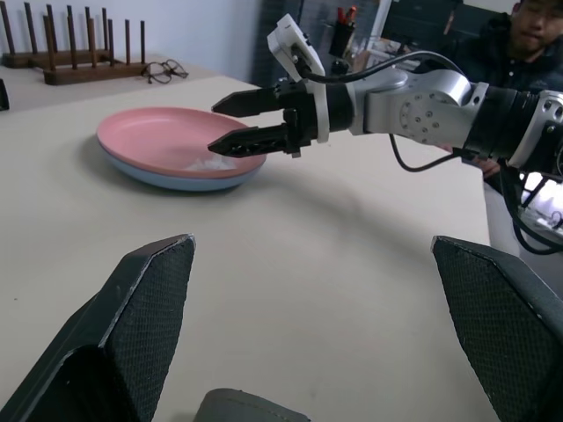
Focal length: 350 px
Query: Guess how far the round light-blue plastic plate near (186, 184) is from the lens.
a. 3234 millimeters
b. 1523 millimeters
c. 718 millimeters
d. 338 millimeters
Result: d.
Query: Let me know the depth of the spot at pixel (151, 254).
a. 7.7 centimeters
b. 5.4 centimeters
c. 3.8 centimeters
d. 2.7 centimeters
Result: a.
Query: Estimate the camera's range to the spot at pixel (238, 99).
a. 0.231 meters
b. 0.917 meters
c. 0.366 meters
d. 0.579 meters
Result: c.
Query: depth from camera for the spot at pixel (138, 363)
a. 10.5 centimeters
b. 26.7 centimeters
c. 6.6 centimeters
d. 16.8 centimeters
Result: c.
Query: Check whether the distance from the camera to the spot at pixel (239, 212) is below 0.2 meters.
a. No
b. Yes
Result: a.
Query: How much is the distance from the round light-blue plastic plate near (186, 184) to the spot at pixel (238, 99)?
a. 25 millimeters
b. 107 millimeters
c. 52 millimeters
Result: b.
